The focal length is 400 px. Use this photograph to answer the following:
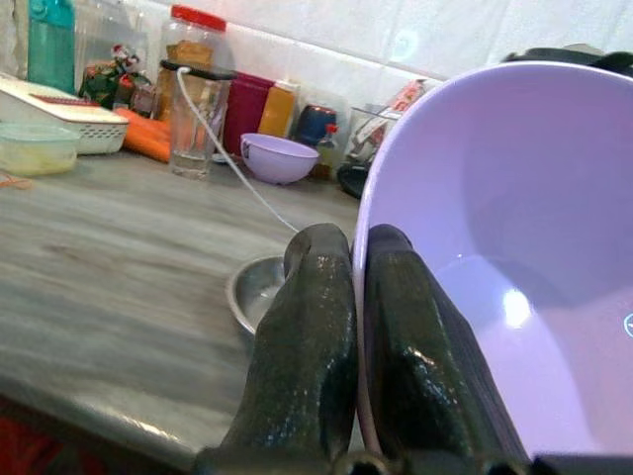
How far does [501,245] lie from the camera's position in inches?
5.69

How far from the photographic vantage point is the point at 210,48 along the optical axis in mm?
785

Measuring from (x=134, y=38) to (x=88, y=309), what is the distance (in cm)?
79.8

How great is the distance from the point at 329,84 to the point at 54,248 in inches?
25.67

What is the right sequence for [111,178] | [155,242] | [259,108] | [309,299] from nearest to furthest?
[309,299]
[155,242]
[111,178]
[259,108]

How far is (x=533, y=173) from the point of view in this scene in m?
0.137

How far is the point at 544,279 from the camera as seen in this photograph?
14.5 cm

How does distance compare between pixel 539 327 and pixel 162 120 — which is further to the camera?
pixel 162 120

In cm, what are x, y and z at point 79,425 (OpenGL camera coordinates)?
(-12.0, -9.8, -20.1)

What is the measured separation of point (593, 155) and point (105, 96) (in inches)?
32.00

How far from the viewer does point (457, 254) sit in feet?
0.464

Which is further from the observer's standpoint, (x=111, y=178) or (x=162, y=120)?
(x=162, y=120)

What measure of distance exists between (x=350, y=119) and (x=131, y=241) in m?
0.542

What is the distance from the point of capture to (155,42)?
0.874m

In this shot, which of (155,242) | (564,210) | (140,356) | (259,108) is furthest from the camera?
(259,108)

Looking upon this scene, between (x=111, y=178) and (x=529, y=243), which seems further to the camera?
(x=111, y=178)

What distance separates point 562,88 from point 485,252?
0.058m

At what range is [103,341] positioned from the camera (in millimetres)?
245

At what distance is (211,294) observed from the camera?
32.3 centimetres

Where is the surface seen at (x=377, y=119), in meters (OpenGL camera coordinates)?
(0.119, 0.215, -0.762)

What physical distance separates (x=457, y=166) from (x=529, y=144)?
2.7 centimetres

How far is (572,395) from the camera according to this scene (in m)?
0.133

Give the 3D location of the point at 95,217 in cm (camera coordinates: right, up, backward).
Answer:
(-22.2, 1.4, -40.1)
